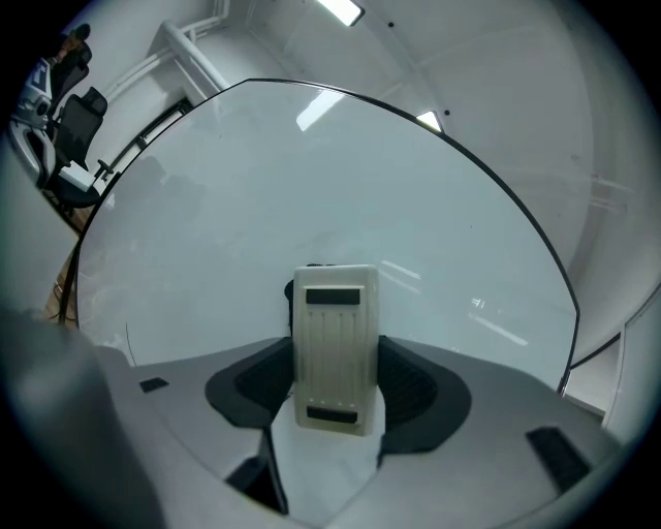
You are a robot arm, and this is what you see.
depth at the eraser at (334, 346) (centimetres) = 8.6
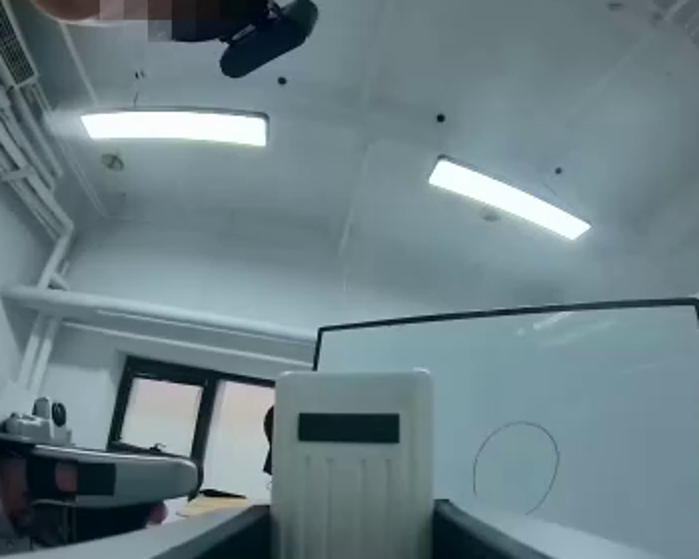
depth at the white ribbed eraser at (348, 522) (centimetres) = 7.0
